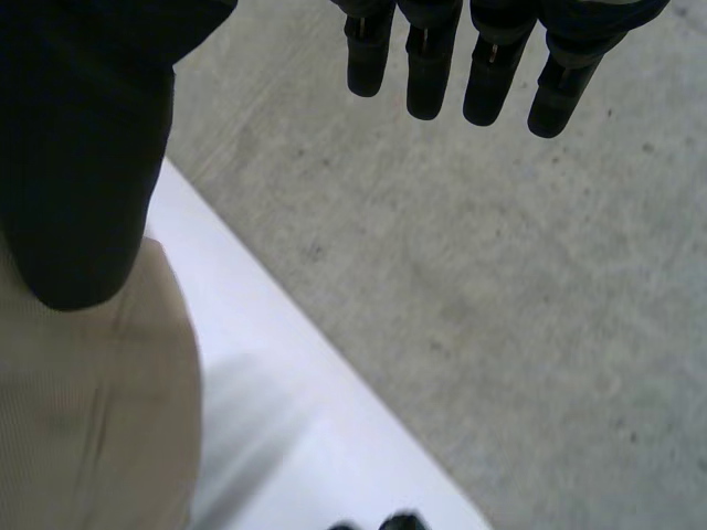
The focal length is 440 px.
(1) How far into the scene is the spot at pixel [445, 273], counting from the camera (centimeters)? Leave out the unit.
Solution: 55.6
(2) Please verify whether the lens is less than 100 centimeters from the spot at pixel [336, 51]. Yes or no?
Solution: Yes.
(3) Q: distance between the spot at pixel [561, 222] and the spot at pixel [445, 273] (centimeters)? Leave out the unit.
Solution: 14.9
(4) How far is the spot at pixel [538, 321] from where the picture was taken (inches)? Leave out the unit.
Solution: 20.9
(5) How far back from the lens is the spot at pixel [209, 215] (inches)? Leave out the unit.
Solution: 24.0
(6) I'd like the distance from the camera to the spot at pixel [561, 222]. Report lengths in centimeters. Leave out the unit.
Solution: 51.6
